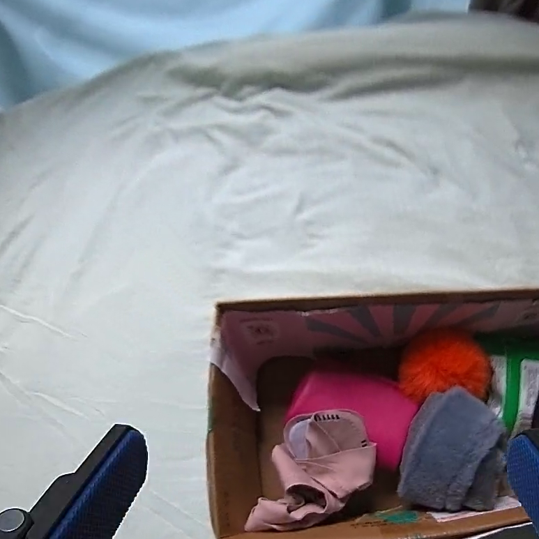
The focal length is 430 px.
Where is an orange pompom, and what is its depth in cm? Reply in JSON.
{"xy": [444, 363], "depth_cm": 31.7}
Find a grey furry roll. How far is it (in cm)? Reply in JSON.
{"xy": [451, 457], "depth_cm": 26.8}
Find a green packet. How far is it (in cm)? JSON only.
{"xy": [521, 384], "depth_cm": 32.4}
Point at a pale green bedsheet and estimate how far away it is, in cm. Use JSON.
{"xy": [120, 272], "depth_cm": 42.4}
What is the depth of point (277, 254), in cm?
42.7
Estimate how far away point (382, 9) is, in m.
0.754
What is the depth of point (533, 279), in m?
0.404
